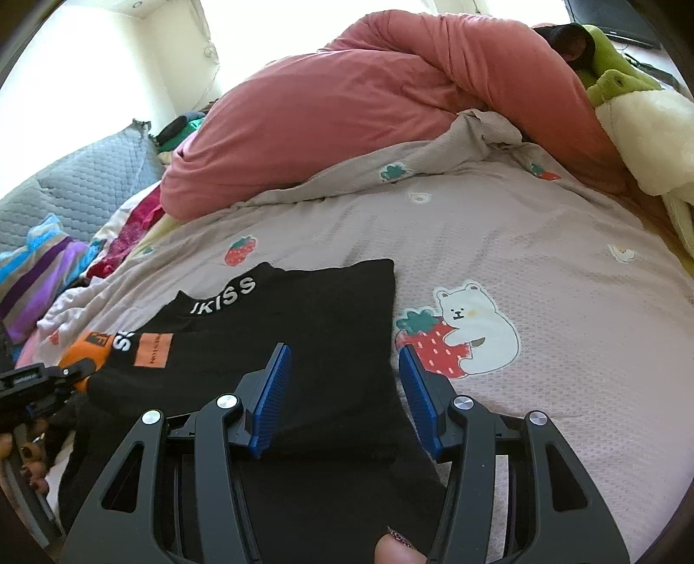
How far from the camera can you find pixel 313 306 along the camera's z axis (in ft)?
0.78

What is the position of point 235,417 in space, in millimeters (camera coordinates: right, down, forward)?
(-35, 43, 73)

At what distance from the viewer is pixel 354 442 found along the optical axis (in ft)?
0.45

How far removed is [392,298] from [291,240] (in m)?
0.20

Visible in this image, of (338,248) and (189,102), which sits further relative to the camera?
(189,102)

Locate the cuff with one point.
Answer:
[80, 352]

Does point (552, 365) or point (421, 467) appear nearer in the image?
point (421, 467)

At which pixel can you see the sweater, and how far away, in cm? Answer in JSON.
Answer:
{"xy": [312, 321], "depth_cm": 22.3}

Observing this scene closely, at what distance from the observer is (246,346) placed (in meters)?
0.23

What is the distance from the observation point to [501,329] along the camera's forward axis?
17.3 cm

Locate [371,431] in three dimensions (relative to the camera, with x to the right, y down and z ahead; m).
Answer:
(0.016, 0.086, 0.139)

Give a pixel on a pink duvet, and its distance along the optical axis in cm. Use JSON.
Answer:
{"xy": [369, 100], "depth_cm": 35.4}

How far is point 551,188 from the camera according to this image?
0.886 ft

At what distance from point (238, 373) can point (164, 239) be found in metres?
0.48

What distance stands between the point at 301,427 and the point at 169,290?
33.9cm

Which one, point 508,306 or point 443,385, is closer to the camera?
point 443,385

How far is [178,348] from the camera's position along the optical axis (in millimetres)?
245

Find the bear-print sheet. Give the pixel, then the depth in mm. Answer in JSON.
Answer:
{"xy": [542, 269], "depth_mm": 192}

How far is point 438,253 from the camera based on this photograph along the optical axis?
10.01 inches

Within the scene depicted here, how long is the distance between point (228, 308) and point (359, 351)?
165 millimetres

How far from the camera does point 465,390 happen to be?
0.15 metres
